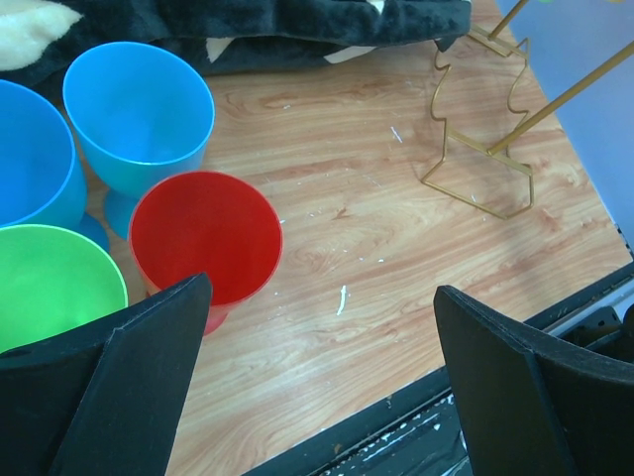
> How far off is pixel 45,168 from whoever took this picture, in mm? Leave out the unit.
257
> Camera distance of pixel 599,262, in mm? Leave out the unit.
615
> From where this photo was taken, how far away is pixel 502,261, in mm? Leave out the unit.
531
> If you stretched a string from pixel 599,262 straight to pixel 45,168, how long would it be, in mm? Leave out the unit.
731
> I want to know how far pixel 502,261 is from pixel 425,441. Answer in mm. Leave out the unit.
263
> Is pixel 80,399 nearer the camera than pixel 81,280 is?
Yes.
